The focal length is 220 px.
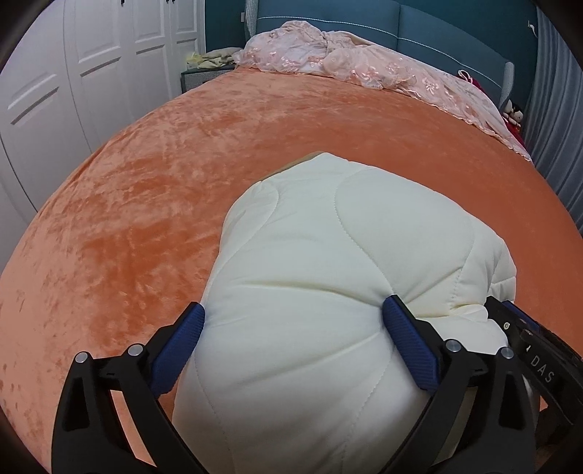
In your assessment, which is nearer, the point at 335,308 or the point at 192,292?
the point at 335,308

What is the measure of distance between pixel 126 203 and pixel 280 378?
0.859 feet

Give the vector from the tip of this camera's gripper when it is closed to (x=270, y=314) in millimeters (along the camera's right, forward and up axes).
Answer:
(-9, -33, -1)

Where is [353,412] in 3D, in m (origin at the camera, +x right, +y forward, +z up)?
(0.025, 0.069, -0.072)

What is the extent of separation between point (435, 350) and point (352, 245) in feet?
0.232

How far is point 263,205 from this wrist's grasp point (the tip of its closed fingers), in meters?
0.060

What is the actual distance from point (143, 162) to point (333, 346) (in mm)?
350

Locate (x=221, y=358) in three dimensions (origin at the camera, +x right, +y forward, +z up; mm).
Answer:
(-32, 87, -55)

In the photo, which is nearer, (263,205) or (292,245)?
(292,245)

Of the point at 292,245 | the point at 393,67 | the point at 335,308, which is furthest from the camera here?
the point at 393,67

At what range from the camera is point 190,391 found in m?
0.083

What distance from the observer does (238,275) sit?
0.114 metres

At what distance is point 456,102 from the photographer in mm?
726

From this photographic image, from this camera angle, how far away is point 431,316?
0.101m

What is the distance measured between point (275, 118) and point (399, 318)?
16.25 inches

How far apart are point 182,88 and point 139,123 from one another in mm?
1201

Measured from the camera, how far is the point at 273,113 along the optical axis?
413mm

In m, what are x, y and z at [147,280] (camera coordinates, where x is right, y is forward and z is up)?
(-0.125, 0.163, -0.037)

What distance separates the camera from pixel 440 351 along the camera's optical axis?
0.061m

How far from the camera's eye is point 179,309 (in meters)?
0.152

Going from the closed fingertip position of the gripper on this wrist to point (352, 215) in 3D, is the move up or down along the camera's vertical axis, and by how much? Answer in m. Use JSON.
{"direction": "up", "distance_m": 0.048}

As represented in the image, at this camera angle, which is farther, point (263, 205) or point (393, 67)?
point (393, 67)

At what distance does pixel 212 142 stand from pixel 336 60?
32.03 inches

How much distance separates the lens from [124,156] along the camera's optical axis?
11.47 inches

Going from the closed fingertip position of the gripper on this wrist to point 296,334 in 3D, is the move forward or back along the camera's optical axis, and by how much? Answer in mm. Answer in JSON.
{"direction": "back", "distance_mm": 40}

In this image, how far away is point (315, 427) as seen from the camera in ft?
0.226

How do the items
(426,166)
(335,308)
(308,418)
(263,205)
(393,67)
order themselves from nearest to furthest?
(308,418) < (335,308) < (263,205) < (426,166) < (393,67)
